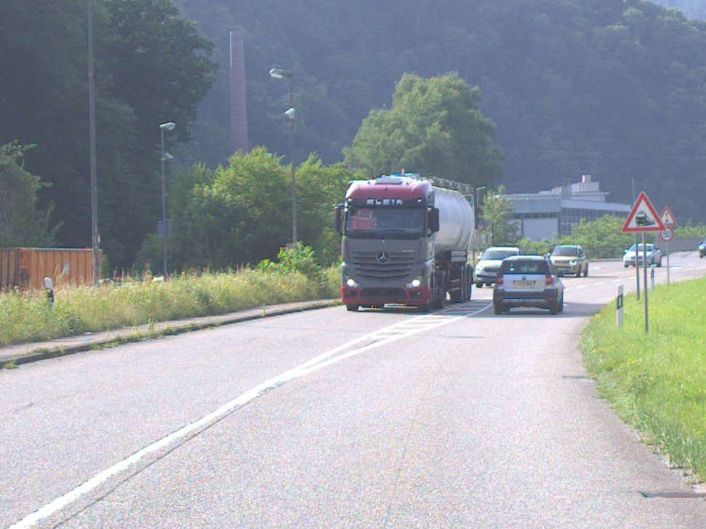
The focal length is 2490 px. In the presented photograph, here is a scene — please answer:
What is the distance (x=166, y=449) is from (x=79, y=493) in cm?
372

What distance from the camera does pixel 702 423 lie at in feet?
67.0

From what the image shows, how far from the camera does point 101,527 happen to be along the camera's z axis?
14.3m

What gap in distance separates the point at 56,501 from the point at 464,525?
276 cm

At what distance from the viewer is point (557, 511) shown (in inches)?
607

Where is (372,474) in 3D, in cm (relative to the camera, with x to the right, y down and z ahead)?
(15, 152, 1815)

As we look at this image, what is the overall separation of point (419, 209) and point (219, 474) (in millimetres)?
54604

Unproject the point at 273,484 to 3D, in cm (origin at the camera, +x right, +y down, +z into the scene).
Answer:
(-55, 151, 1726)

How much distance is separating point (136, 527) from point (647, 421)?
10.4 metres

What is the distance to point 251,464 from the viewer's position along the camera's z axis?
61.7 ft

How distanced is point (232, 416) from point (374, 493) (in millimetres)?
8058

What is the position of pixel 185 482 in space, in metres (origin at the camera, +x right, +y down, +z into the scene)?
(-1.17, 1.51, 17.30)

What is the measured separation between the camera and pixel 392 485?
17162 millimetres

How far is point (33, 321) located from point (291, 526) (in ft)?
95.5

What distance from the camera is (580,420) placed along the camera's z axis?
23.9 m

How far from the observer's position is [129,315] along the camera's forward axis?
51215mm

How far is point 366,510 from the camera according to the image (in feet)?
50.4

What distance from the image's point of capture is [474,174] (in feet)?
255
